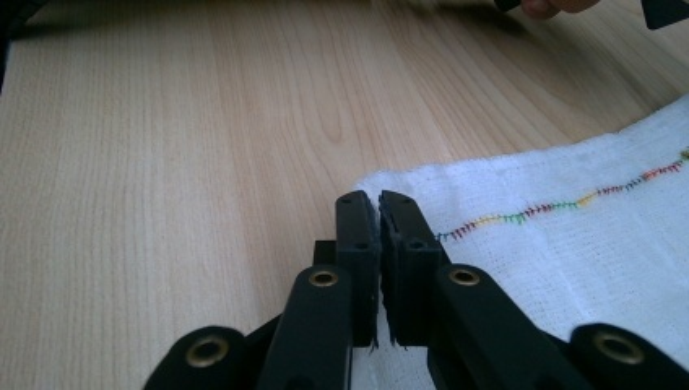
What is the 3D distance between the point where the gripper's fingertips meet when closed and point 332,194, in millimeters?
30

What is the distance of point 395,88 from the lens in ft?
0.56

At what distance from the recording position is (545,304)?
104 millimetres

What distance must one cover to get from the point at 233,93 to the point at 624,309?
0.17 metres

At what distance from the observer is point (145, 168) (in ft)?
0.44

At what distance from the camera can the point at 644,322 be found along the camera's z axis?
0.347ft

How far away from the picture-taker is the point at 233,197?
13.2cm

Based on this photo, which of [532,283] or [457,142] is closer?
[532,283]

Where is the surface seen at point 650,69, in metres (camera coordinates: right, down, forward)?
(0.178, -0.074, 0.203)

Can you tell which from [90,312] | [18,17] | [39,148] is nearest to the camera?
[90,312]

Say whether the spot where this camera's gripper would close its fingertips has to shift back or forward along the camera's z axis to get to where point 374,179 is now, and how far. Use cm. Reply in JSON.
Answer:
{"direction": "forward", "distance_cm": 2.5}

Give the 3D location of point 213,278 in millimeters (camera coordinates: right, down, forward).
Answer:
(-43, 27, 117)

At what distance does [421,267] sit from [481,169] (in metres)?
0.08

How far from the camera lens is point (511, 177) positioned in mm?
145

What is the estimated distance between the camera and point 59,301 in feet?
0.35

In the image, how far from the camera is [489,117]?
169 millimetres

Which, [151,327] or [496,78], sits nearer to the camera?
[151,327]

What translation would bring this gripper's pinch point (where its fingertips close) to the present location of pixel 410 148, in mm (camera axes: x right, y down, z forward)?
(20, -29, 41)

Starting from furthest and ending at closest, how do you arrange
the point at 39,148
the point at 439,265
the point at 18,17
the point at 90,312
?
the point at 18,17 → the point at 39,148 → the point at 90,312 → the point at 439,265

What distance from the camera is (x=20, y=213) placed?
12.0cm

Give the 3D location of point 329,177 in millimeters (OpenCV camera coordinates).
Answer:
(-6, -7, 142)

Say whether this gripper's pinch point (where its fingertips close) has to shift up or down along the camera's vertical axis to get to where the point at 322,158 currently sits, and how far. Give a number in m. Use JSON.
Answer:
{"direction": "up", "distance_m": 0.024}

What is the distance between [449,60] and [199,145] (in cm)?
13.3

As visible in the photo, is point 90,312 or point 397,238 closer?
point 397,238

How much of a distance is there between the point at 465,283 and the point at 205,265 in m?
0.09

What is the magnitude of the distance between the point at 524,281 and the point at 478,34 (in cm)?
15.1

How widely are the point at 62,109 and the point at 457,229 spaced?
6.37 inches
